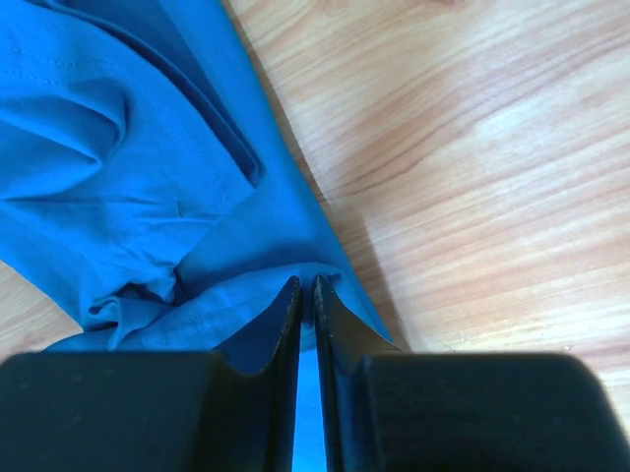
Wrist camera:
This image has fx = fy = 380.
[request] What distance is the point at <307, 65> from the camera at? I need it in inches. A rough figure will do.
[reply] 5
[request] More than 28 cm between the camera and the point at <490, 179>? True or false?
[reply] false
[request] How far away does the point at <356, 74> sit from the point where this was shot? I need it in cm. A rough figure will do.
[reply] 13
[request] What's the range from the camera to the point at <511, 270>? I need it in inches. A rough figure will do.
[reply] 6
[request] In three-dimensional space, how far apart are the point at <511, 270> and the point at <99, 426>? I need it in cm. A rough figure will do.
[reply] 16
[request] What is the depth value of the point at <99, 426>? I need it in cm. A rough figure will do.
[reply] 3
